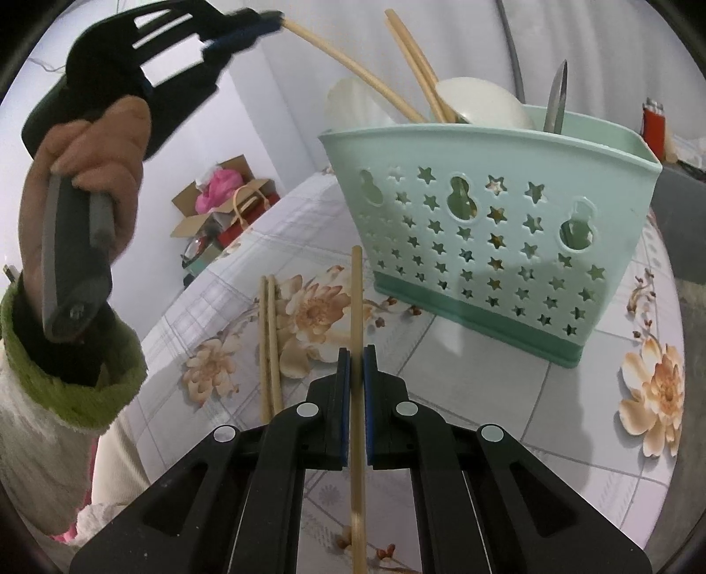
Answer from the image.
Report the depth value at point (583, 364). Around 0.137 metres
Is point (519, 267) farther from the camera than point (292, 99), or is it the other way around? Point (292, 99)
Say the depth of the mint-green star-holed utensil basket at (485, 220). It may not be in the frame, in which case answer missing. Around 0.121 metres
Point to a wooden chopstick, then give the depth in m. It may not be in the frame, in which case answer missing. (356, 291), 0.164 metres
